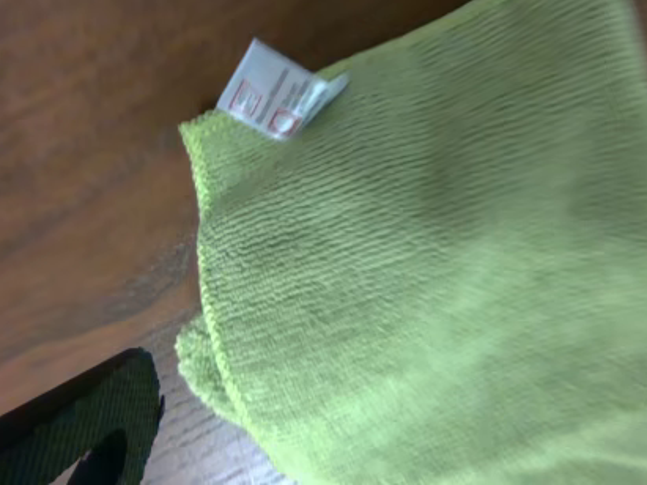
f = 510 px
Query: If the centre marker had to be moved to sit on the green cloth at (x=498, y=233), should the marker go right or left?
Result: Right.
Query: From the middle of the image, which direction, left or right, should a sideways sweep go so that it meets the green cloth at (x=498, y=233) on its way to the border?
Result: Right.
